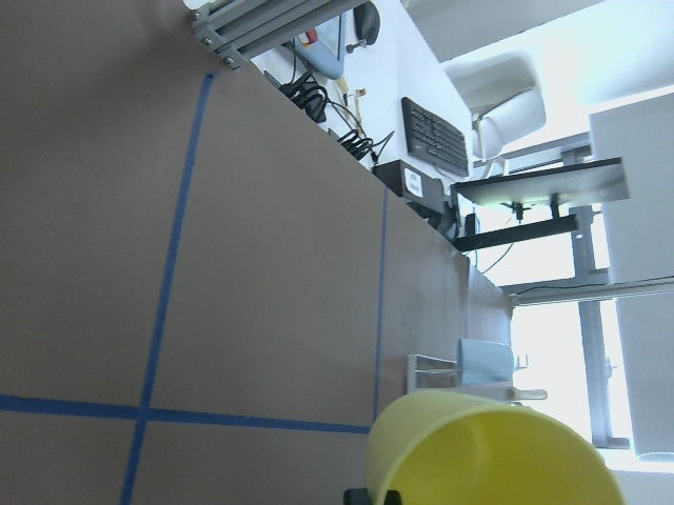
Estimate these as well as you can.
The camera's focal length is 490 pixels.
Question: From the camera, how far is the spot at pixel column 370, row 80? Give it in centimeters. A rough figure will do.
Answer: approximately 110 cm

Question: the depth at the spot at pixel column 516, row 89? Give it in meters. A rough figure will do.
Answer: approximately 2.48 m

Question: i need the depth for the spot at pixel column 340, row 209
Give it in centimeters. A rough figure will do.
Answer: approximately 71 cm

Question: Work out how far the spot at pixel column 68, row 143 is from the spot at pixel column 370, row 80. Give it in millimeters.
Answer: approximately 825 mm

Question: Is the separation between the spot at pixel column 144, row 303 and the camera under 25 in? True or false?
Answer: true

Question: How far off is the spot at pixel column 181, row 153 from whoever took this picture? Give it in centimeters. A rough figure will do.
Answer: approximately 48 cm

